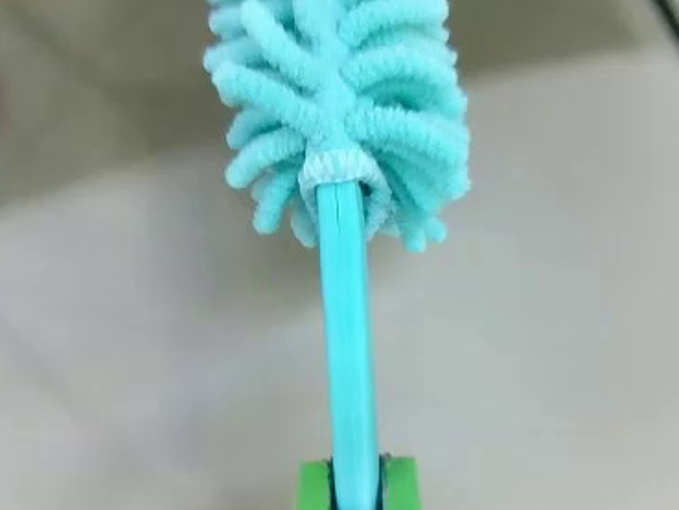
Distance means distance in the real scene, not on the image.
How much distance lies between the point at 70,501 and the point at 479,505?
0.552 feet

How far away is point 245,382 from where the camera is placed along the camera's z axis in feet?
0.859

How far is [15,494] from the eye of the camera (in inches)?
9.31

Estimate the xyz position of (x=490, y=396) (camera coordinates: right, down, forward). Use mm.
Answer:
(64, 59, 273)

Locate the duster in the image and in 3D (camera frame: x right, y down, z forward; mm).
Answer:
(345,56), at (1, -43, 140)

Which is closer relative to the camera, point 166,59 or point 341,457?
point 341,457

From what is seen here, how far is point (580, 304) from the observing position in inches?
11.42

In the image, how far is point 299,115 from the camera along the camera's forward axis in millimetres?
136

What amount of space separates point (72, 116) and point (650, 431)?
30.1 centimetres

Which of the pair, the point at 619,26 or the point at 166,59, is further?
the point at 619,26

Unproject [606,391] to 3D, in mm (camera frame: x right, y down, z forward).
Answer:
(121, 60, 281)

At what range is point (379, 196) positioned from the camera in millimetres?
145

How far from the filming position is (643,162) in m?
0.315

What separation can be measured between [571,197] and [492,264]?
2.16 inches

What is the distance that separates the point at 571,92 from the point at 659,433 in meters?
0.172

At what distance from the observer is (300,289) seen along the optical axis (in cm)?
27.5

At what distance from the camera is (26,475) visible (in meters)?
0.239

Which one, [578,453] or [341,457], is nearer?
[341,457]
